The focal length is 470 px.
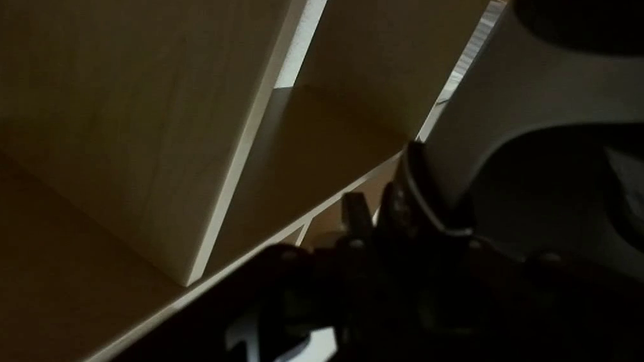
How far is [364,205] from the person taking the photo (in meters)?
0.158

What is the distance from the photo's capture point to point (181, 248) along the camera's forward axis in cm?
27.4

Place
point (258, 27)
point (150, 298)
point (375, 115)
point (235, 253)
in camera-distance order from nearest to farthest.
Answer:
point (258, 27), point (150, 298), point (235, 253), point (375, 115)

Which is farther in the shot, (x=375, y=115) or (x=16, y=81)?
(x=375, y=115)

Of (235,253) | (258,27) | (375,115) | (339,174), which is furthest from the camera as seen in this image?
(375,115)

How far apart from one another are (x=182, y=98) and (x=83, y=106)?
75mm

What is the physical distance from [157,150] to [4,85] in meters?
0.124

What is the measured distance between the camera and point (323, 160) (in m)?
0.567

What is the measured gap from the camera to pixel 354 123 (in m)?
0.747

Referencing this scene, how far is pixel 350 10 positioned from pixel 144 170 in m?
0.587

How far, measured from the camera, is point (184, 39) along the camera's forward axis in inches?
9.10

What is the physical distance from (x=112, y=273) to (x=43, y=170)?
9.1 cm

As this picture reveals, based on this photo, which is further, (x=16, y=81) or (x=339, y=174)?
(x=339, y=174)

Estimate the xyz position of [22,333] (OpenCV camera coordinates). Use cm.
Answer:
(-14.1, 7.2, 21.9)

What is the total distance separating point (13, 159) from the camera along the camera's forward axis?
31.4 cm

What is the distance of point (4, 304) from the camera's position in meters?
0.226

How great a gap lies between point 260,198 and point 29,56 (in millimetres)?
213

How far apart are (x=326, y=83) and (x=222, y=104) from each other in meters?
0.592

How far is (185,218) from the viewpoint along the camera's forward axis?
0.266m

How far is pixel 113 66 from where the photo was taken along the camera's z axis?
25.4 cm

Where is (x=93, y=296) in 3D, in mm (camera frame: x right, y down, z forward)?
(-123, 63, 252)

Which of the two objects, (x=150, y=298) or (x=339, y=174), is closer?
(x=150, y=298)

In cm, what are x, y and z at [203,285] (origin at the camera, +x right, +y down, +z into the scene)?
(-7.6, 6.7, 29.9)
